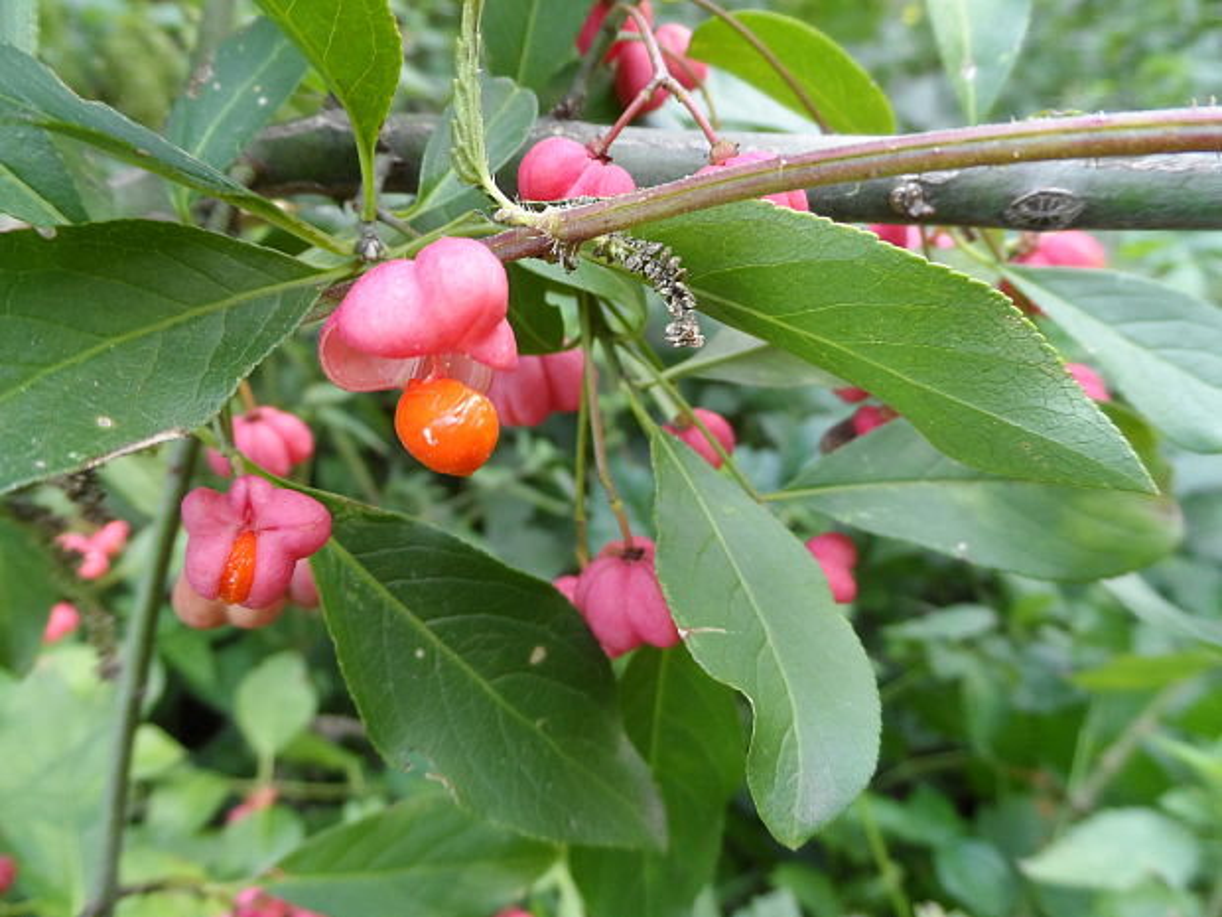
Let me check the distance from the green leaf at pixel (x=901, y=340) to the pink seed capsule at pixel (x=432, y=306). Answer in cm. 3.4
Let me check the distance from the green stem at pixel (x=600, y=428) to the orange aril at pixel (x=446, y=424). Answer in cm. 3.3
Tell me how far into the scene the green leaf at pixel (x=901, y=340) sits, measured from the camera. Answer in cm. 11.9
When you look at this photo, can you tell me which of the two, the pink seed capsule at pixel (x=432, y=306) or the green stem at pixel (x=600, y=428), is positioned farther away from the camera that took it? green stem
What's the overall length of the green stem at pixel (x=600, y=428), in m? 0.023
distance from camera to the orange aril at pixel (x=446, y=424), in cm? 11.9
